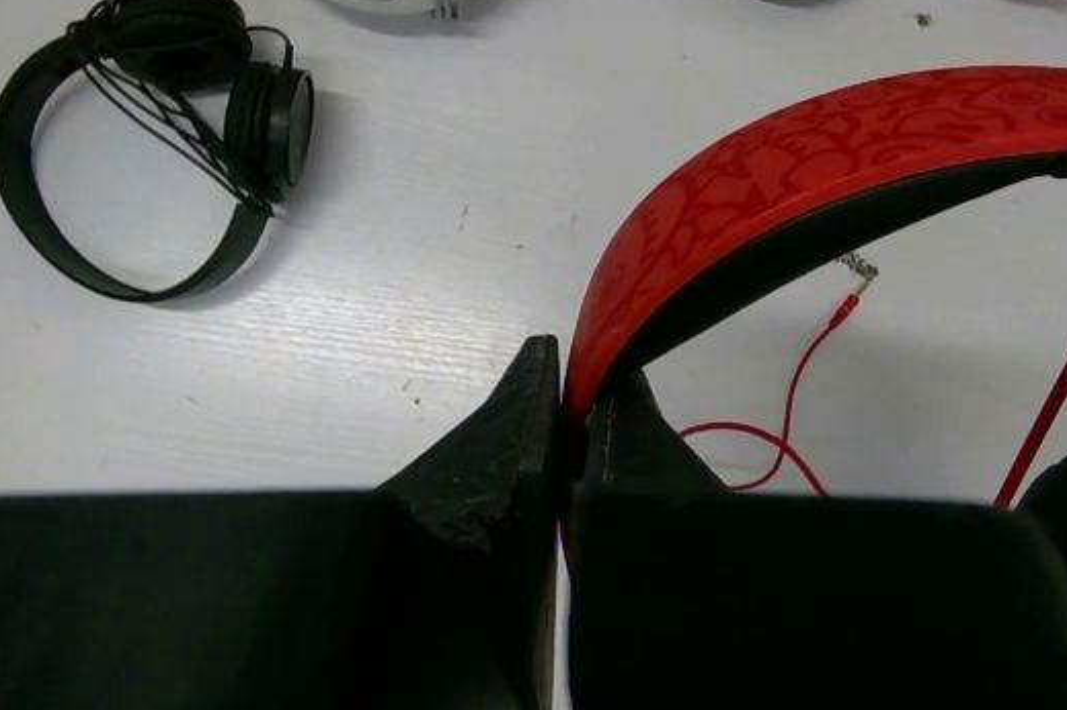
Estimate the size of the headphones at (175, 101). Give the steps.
Physical span ≈ 17.0 cm
Endpoints: (58, 270), (239, 9)
Span in pixels = √((239 − 58)² + (270 − 9)²) = 318 px
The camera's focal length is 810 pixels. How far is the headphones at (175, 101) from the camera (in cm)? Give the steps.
Depth = focal length × physical span / span in pixels = 810 × 17.0 / 318 = 43.3 cm
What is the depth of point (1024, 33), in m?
0.526
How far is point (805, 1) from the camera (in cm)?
51.3
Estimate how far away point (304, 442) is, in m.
0.450
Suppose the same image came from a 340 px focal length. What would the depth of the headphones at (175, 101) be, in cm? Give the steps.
Depth = focal length × physical span / span in pixels = 340 × 17.0 / 318 = 18.2 cm
